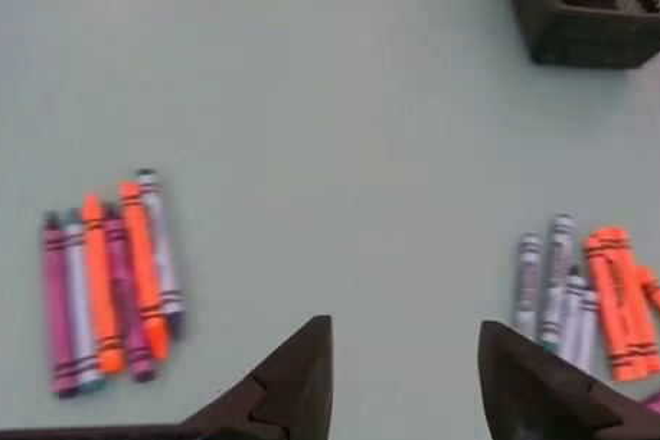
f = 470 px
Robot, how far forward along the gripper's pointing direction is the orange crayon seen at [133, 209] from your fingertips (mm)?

127 mm

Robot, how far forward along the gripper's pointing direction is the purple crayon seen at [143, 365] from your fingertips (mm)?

75 mm

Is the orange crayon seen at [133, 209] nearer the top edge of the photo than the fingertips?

yes

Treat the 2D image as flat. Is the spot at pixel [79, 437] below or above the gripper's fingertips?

below

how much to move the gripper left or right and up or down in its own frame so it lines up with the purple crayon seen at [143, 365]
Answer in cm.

left 10.7 cm, down 5.7 cm

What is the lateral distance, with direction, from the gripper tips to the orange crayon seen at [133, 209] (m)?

left 0.126 m

